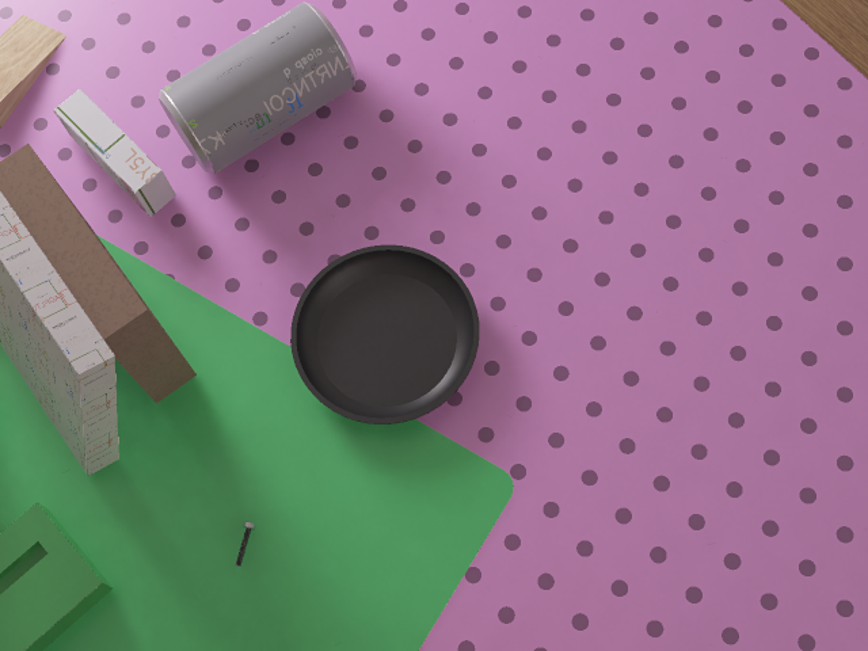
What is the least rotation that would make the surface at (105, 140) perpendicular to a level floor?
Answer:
90°.
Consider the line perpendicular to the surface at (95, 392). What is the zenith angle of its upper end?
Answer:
90°.
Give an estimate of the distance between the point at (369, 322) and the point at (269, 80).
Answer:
17.2 cm.
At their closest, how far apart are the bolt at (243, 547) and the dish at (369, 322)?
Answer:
8.6 cm.
